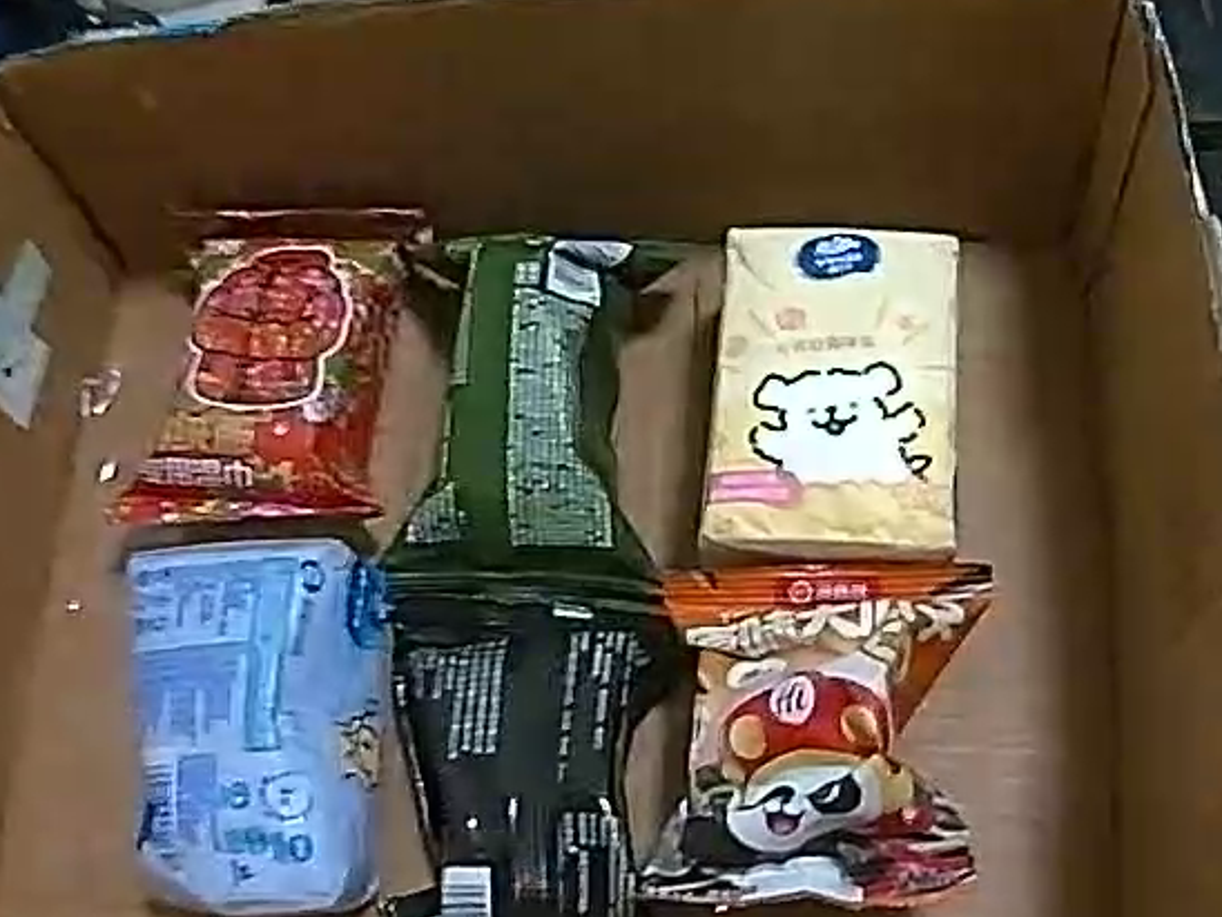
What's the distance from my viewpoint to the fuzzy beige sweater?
I'd need a view that shows the fuzzy beige sweater, and this one doesn't.

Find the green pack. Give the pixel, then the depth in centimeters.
[529, 398], 34.1 cm

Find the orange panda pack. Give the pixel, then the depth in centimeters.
[815, 764], 29.8 cm

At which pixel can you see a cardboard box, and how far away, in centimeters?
[1189, 478], 28.2 cm

